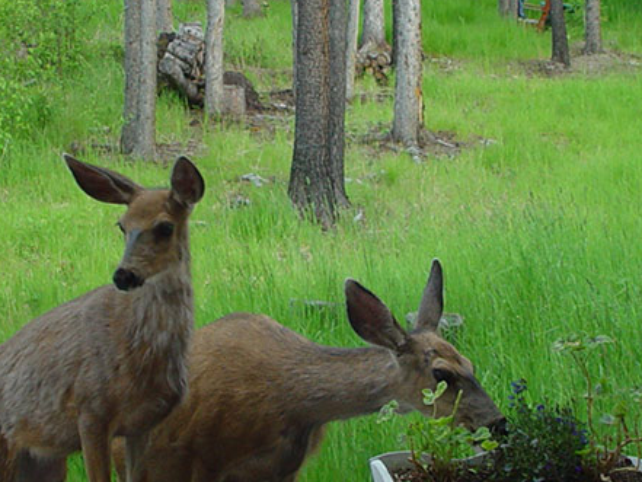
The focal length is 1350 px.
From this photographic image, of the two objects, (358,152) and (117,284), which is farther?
(358,152)

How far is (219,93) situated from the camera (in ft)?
53.2

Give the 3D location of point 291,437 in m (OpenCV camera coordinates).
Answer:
(-0.09, 0.61, 4.18)

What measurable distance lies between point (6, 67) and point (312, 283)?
617 centimetres

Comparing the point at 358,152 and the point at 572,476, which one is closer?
the point at 572,476

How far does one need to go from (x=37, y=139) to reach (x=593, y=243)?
6688 mm

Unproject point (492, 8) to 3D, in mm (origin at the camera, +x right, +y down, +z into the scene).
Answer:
(3822, -5183, 29881)

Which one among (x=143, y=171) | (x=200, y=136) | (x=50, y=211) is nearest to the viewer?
(x=50, y=211)

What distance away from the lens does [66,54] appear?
16.6 m

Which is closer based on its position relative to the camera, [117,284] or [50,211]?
[117,284]

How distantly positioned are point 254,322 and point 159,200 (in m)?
0.88

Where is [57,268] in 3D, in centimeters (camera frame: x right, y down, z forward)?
(-177, 19, 913)

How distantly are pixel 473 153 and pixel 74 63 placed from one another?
532 centimetres

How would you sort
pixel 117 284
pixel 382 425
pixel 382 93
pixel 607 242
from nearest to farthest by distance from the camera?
pixel 117 284 < pixel 382 425 < pixel 607 242 < pixel 382 93

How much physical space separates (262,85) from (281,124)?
303 cm

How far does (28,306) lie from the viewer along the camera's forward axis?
8.25 meters

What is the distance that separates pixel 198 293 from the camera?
27.2 feet

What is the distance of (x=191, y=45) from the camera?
55.8 ft

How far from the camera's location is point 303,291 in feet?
26.2

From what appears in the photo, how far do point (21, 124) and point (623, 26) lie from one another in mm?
17057

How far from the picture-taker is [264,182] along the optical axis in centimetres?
1264

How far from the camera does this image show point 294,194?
1127cm

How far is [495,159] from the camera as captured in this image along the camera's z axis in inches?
556
